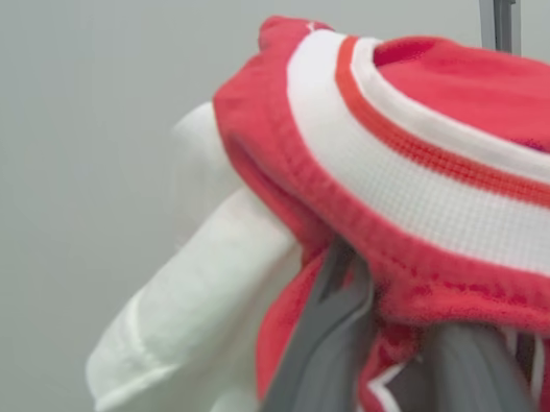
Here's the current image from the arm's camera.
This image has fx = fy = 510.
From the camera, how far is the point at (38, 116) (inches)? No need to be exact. Roughly 21 inches.
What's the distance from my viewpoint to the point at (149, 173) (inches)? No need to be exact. The depth is 23 inches.
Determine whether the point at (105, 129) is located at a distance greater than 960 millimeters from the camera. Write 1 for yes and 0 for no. 0
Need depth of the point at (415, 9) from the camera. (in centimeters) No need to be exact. That's 62 centimeters.
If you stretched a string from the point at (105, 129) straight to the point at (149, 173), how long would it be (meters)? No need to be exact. 0.06 meters
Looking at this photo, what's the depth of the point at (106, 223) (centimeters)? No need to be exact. It's about 60 centimeters away.
